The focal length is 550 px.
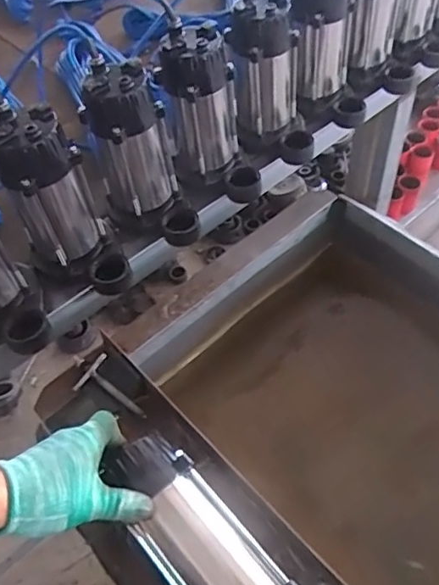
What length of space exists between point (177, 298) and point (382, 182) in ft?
2.337

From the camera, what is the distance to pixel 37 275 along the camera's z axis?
0.776 m

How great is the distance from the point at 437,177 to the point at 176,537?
1.781 metres

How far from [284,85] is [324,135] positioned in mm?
148

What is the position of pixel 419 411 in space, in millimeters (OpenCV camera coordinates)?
(294, 175, 819)

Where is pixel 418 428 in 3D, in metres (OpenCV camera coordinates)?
(0.288, 0.197, 0.809)

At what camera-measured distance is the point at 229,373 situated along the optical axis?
94.3 cm

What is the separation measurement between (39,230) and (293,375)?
0.469 metres

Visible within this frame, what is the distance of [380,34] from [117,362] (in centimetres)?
73.0

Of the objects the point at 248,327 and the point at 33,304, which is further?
the point at 248,327

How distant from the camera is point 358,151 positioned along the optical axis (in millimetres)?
1229

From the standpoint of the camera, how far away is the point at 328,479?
2.673 feet

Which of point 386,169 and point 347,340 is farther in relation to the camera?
point 386,169

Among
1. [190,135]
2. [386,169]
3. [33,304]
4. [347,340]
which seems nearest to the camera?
[33,304]

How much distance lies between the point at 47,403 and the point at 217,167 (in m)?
0.430

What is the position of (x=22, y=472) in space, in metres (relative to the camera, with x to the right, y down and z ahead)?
(-0.159, 0.145, 0.452)

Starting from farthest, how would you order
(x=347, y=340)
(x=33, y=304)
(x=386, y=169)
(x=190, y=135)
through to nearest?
(x=386, y=169)
(x=347, y=340)
(x=190, y=135)
(x=33, y=304)

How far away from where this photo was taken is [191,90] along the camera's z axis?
73.4 centimetres

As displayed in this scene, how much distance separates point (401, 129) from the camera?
1.175m

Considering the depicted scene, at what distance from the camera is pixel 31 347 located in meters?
0.702

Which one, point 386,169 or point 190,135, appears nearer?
point 190,135

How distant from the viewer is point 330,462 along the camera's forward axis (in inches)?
32.60

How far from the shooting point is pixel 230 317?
2.760 feet
